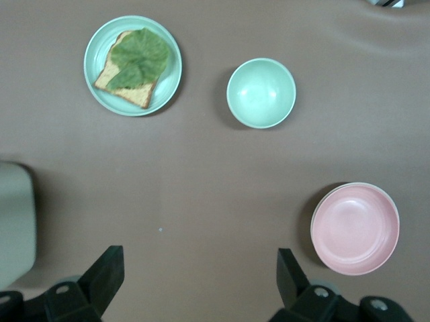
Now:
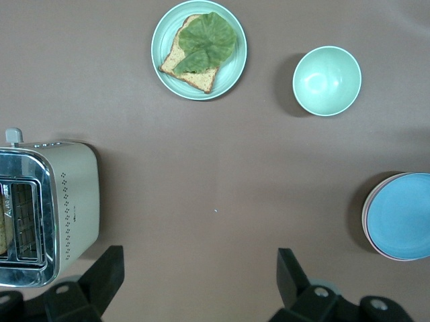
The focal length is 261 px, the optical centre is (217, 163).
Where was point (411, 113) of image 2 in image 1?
[352, 123]
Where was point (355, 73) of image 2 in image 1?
[289, 84]
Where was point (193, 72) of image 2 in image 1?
[128, 88]
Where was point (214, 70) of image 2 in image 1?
[150, 85]
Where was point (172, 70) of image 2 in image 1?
[105, 86]
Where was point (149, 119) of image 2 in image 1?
[87, 137]
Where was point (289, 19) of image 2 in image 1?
[225, 33]
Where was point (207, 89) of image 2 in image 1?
[144, 104]
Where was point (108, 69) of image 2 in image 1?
[42, 87]
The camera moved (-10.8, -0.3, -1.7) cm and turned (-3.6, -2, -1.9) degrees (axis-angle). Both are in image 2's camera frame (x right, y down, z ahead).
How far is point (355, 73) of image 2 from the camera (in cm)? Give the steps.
Same point in image 1: (289, 84)
Lens distortion: small
Corrected for the turn = (289, 84) rotated by (3.6, 2, 1.9) degrees = (304, 67)
Shift in x = 304 - 355 = -51 px
Pixels from centre = 304 - 217 = 87 px
Depth = (focal length * move right - pixels from centre * move ahead) / shift = (261 * (-10.8) - 87 * (-1.7)) / (-51) = (-2818.8 - (-147.9)) / (-51) = -2670.9 / (-51) = 52.4 cm
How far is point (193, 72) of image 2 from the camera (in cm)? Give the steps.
Same point in image 1: (128, 88)
Lens distortion: small
Corrected for the turn = (128, 88) rotated by (3.6, 2, 1.9) degrees = (139, 68)
Shift in x = 139 - 193 = -54 px
Pixels from centre = 139 - 217 = -78 px
Depth = (focal length * move right - pixels from centre * move ahead) / shift = (261 * (-10.8) - (-78) * (-1.7)) / (-54) = (-2818.8 - 132.6) / (-54) = -2951.4 / (-54) = 54.7 cm
